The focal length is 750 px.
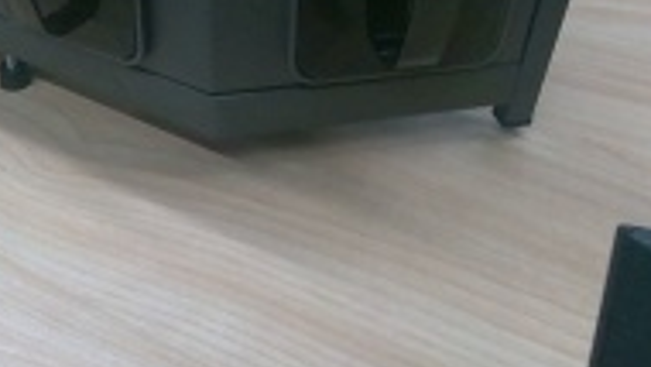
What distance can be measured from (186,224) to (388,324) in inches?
3.66

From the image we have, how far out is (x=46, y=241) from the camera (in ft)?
0.973

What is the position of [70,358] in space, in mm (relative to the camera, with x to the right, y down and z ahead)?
(-91, 63, 255)

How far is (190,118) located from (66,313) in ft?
0.344

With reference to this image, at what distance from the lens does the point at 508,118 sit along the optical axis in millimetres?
364

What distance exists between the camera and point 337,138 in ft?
1.195

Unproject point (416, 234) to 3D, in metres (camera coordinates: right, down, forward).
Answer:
(0.036, 0.021, 0.319)

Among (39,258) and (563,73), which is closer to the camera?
(39,258)

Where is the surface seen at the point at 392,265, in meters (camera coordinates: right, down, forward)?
(0.025, 0.033, 0.304)

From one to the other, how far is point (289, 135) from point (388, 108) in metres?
0.051

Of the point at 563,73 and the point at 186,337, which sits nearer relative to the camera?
the point at 186,337

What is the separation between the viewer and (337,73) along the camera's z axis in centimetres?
32.2

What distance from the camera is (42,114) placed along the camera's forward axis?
1.191 ft

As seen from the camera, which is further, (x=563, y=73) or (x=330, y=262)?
(x=563, y=73)

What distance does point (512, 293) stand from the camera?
0.299 m

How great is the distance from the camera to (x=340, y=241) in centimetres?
31.2

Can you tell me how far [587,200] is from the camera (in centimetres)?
34.3

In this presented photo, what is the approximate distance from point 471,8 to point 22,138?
21.3cm

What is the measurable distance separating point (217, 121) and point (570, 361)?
0.164m

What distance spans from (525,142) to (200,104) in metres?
0.155

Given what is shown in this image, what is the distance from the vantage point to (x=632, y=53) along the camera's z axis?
0.437 metres
